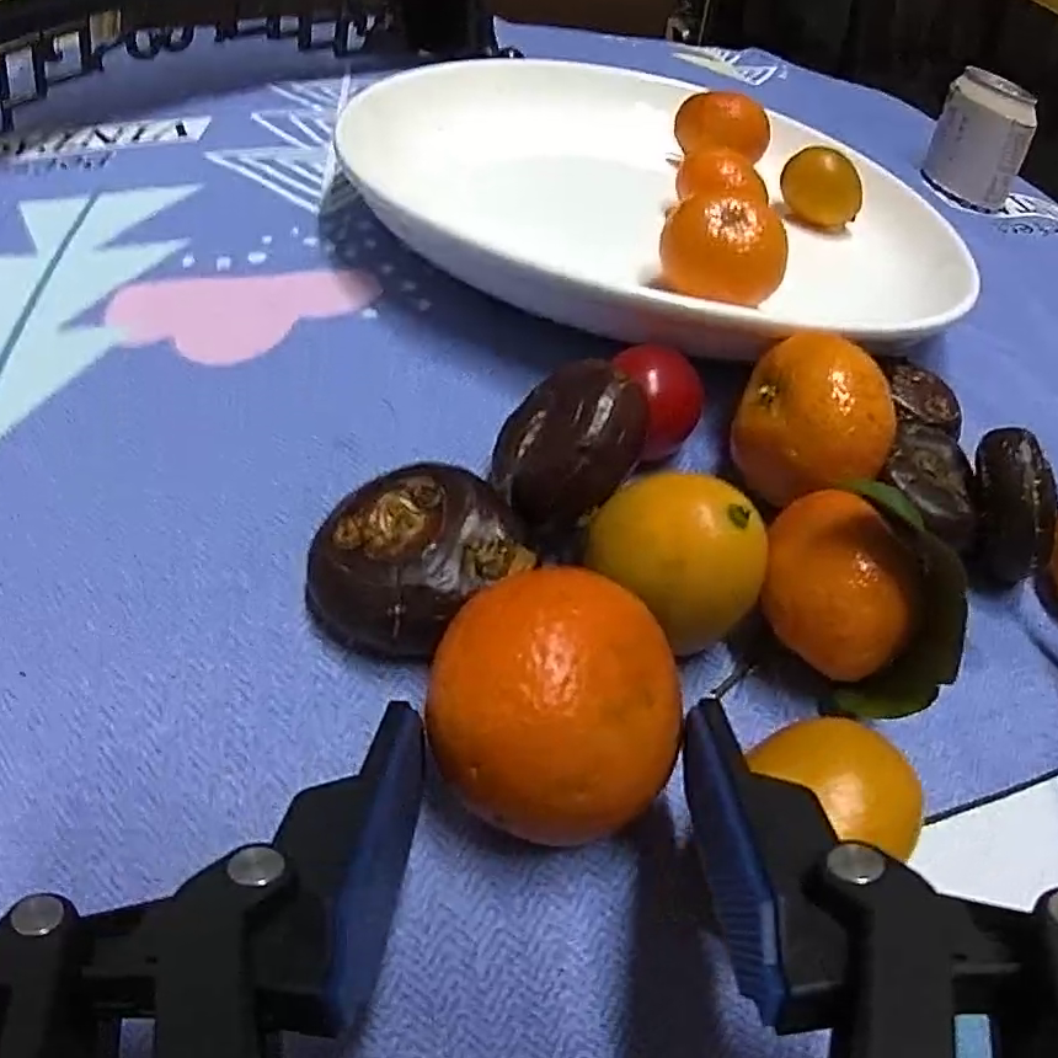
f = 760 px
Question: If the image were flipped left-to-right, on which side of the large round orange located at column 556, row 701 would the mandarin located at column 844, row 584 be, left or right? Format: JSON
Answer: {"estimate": "left"}

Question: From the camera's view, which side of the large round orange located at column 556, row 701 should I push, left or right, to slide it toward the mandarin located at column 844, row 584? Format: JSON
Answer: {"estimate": "left"}

